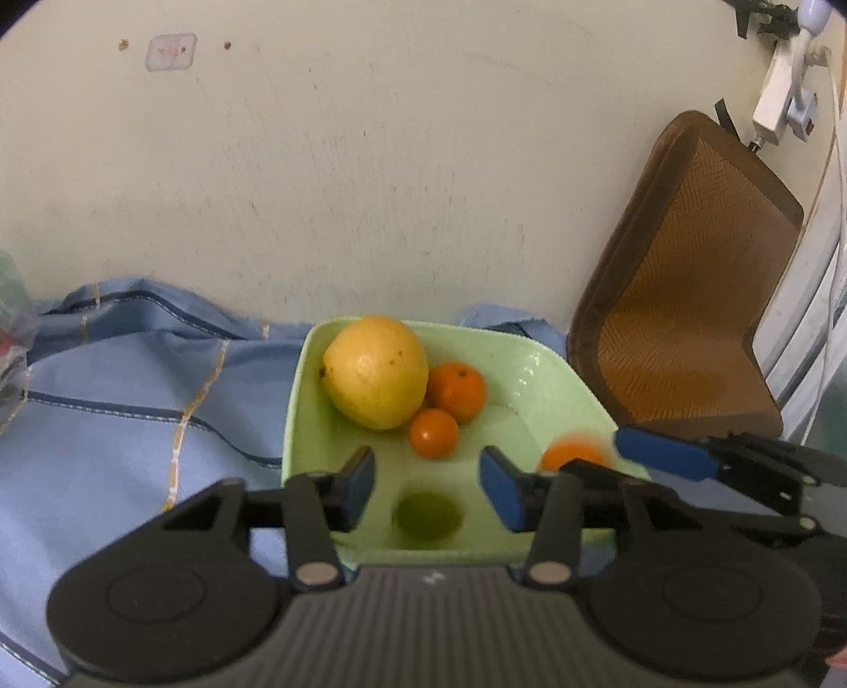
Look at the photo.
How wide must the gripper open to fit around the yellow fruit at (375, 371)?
Approximately 2.4 in.

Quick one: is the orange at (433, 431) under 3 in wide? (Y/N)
Y.

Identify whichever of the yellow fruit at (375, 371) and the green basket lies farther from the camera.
The green basket.

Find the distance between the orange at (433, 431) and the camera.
Approximately 8.7 in.

